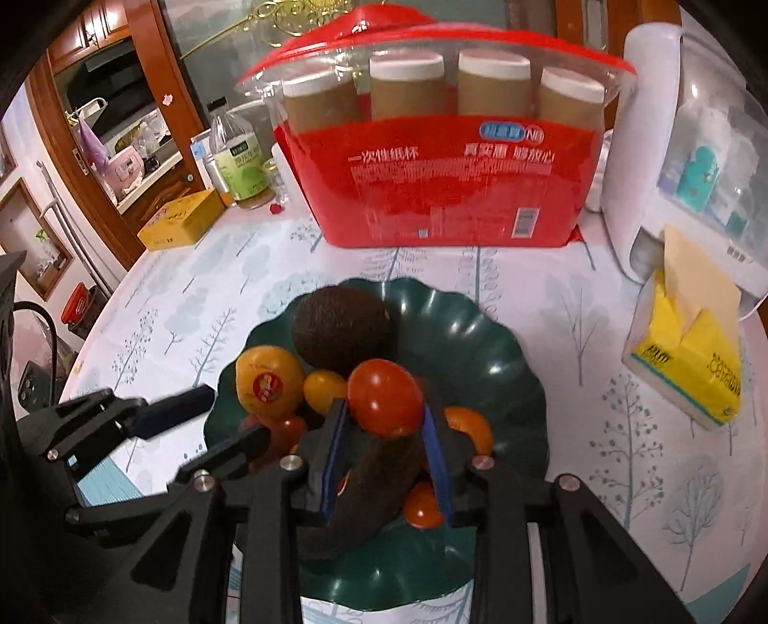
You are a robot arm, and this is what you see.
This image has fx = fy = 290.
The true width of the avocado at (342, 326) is 7.0 centimeters.
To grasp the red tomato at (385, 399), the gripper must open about 3.0 centimeters.
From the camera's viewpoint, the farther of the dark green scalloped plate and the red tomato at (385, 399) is the dark green scalloped plate.
